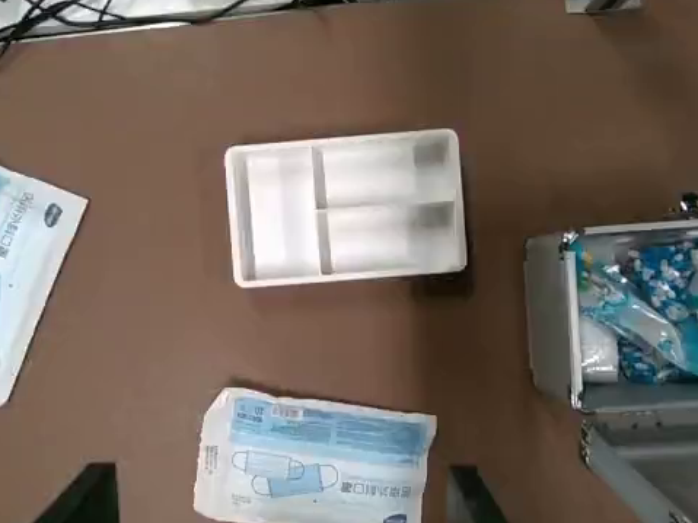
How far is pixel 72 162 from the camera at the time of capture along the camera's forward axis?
602 mm

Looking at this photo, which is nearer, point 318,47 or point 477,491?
point 477,491

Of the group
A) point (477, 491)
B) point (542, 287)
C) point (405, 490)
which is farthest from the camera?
point (405, 490)

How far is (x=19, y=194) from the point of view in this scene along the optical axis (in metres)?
0.594

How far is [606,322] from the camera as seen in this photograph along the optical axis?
0.569 metres

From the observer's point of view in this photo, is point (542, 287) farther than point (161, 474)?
No

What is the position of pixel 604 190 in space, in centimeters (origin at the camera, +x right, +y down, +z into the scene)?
(26.8, -7.4, 61.4)

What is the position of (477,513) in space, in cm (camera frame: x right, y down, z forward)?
(2.6, 5.1, 11.3)

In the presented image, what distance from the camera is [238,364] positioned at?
59.8 centimetres

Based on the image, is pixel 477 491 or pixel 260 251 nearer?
pixel 477 491

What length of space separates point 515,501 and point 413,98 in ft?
1.454

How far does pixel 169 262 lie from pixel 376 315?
0.752 feet

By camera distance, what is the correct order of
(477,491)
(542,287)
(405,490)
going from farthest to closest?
(405,490) → (542,287) → (477,491)

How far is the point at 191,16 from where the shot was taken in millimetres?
614

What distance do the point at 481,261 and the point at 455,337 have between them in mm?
85

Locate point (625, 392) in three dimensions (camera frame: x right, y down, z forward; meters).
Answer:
(0.254, 0.121, 0.527)

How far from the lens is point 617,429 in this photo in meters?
0.478

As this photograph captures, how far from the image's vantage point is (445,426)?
1.968 ft

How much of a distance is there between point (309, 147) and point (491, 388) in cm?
31.7

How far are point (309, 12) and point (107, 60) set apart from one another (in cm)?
22.5

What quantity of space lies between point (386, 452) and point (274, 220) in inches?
10.71

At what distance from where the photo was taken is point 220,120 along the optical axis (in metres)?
0.609

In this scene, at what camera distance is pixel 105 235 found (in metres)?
0.600
